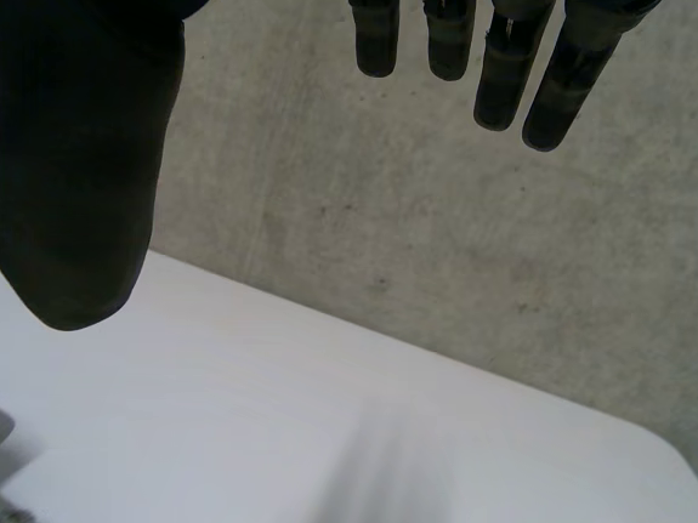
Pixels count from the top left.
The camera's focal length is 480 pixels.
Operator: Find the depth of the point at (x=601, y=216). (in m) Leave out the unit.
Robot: 0.614
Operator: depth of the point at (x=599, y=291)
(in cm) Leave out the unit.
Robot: 63.7
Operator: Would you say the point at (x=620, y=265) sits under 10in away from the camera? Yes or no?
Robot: no
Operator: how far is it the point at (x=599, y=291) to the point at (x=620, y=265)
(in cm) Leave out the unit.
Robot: 4.5
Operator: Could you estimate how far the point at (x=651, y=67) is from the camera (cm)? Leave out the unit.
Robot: 56.3
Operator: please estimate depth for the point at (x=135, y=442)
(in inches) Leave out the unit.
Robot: 16.4
